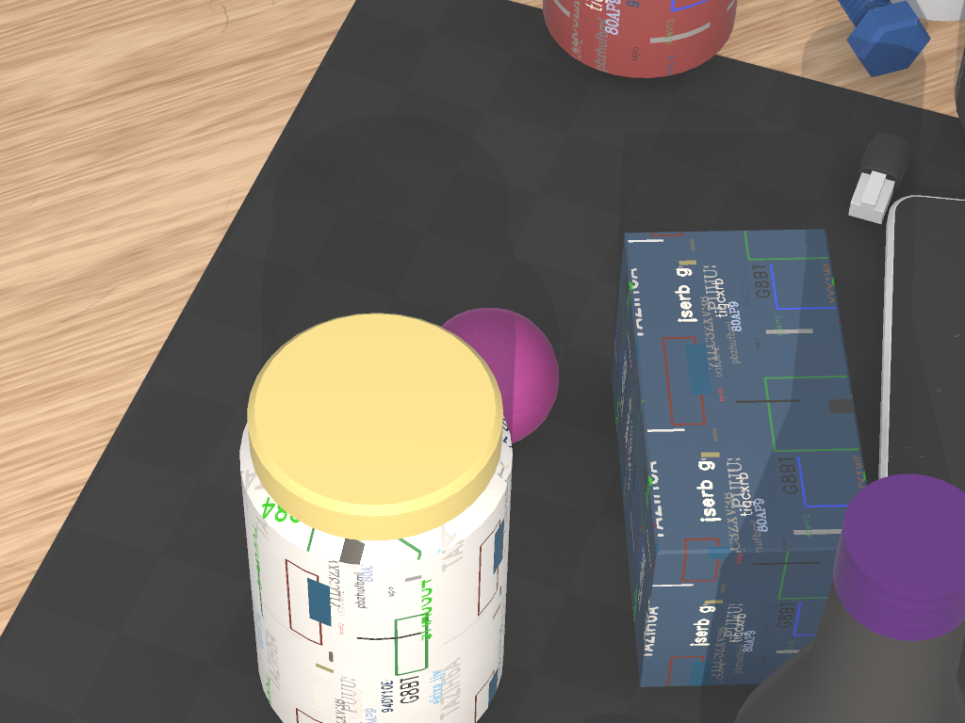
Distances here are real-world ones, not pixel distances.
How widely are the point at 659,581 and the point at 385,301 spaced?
178 millimetres

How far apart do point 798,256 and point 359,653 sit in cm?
18.8

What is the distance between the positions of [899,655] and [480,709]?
0.780 feet

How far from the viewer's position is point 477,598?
0.714 m

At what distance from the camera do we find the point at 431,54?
94.5cm

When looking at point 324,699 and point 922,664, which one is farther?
point 324,699

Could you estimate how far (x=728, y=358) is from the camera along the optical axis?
2.525 ft

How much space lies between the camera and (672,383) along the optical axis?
76.3 cm

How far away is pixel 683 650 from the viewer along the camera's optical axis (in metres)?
0.767

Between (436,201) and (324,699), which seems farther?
(436,201)

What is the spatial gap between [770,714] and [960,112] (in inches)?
14.94

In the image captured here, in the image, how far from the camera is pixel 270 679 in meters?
0.755

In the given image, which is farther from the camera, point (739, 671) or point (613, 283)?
point (613, 283)

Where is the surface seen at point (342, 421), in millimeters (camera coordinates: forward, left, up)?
(683, 36, -15)

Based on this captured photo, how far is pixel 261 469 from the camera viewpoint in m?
0.680

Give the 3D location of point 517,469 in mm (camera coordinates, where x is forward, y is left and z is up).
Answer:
(831, -11, -34)

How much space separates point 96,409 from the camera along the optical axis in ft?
2.769

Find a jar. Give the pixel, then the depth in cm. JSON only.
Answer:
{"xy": [377, 523], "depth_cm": 67.0}
